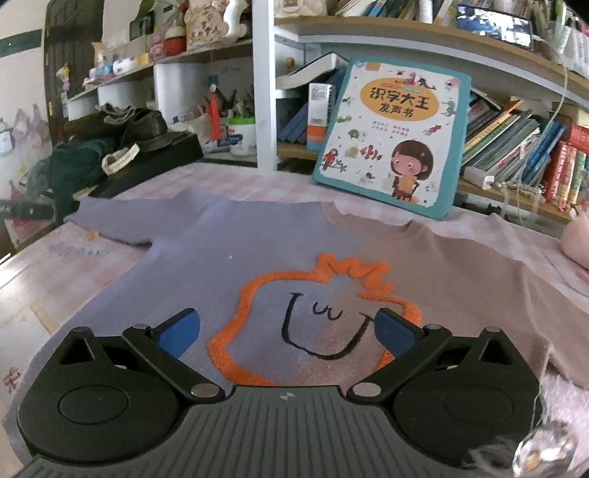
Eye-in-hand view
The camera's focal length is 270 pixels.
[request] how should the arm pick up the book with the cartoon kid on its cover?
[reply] grip it by the edges, keep it upright
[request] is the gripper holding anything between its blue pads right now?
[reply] No, there's nothing gripped between the pads.
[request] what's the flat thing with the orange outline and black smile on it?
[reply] a shirt
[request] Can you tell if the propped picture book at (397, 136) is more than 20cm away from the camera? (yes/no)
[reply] Yes
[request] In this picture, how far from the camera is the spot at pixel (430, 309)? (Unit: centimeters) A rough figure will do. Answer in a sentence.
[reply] It's about 21cm away.
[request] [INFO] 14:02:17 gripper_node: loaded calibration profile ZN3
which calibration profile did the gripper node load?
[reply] It loaded calibration profile ZN3.
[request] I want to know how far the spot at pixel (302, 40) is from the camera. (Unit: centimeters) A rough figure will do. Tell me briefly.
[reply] 52cm, roughly.
